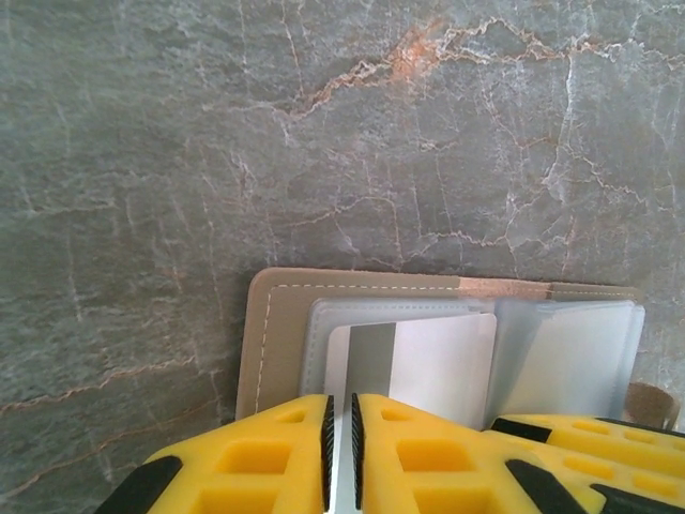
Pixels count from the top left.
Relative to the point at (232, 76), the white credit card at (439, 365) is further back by 2.9 cm.
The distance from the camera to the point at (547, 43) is 12.4 cm.
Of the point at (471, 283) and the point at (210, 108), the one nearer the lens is the point at (210, 108).
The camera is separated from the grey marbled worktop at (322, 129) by 9.3 cm.
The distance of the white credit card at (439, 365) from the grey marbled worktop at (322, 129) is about 6.7 cm.
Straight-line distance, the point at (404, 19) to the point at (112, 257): 8.3 cm.
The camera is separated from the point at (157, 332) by 8.3 cm.
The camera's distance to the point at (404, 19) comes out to 9.9 cm.
